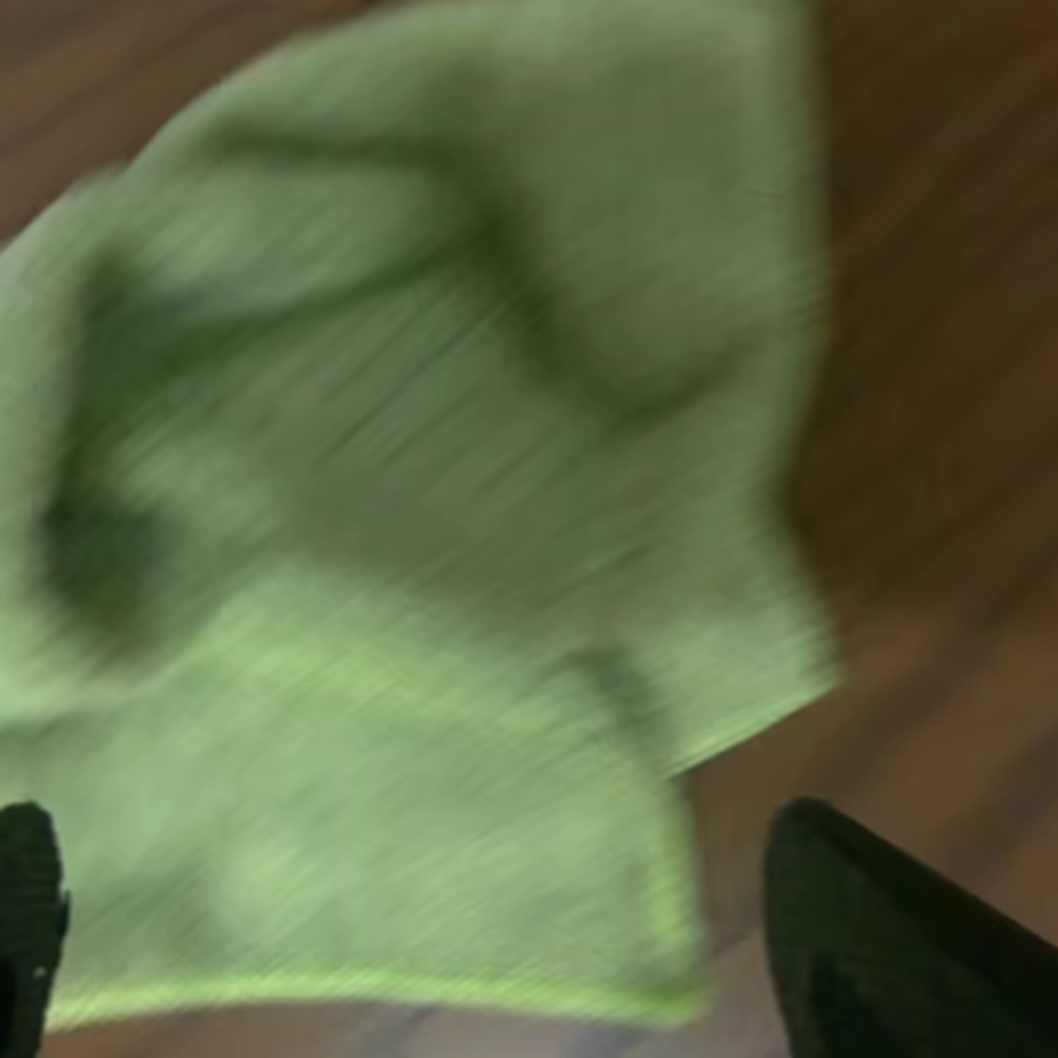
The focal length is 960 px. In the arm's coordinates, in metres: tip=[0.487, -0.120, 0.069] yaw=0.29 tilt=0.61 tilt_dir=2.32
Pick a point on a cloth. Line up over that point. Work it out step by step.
Cloth: pixel (268, 524)
Spot straight below the gripper: (526, 772)
Gap right in the picture ≈ -0.042 m
Gap up in the picture ≈ 0.043 m
Picture right, in the arm's axes = (cos(yaw), sin(yaw)) = (cos(0.29), sin(0.29)) = (0.958, 0.286)
Picture up, in the arm's axes = (-sin(yaw), cos(yaw)) = (-0.286, 0.958)
Move = gap right × picture right + gap up × picture up = -0.042 × (0.958, 0.286) + 0.043 × (-0.286, 0.958) = (-0.053, 0.029) m
New position = tip + move = (0.487, -0.120) + (-0.053, 0.029) = (0.434, -0.091) m
Length of the move = √((-0.053)² + 0.029²) = 0.060 m
Lined up to begin with (within 0.02 m)? 0.060 ≥ 0.02, so no
